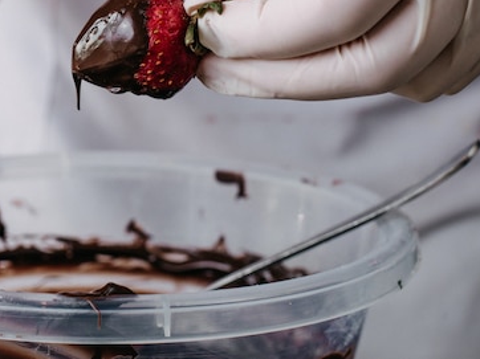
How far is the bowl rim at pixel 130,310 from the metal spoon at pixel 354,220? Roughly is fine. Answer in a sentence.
A string stretched from the bowl rim at pixel 130,310 to the metal spoon at pixel 354,220 would measure 0.11 m.
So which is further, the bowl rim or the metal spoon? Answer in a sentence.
Of the two, the bowl rim and the metal spoon, the farther is the metal spoon.
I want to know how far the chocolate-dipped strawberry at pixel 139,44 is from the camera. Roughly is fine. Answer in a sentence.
The chocolate-dipped strawberry at pixel 139,44 lies at roughly 0.48 m from the camera.
